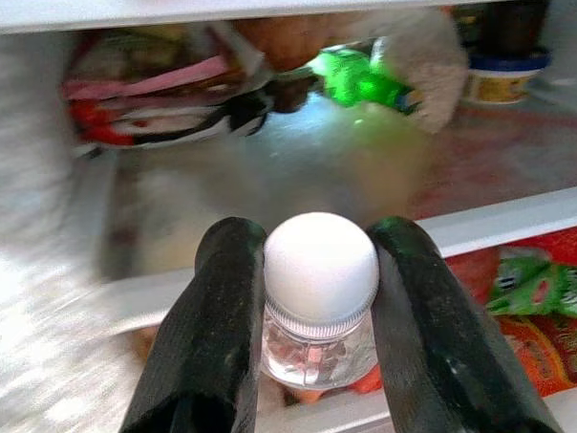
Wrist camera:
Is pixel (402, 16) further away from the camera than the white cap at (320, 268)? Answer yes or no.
yes
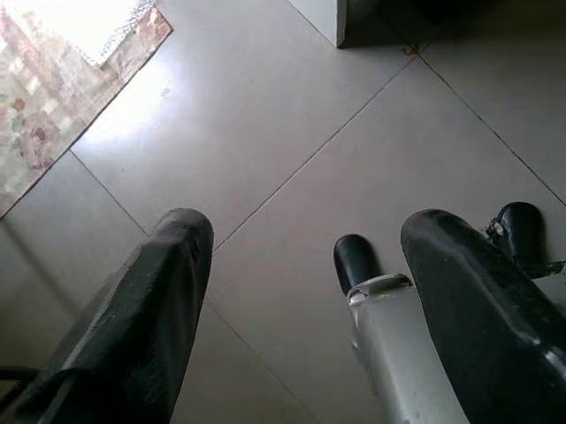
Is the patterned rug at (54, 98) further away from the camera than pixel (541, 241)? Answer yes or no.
yes
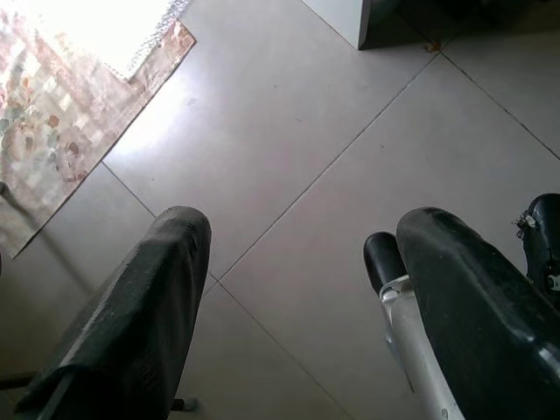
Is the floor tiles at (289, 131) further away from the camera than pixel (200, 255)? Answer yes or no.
yes
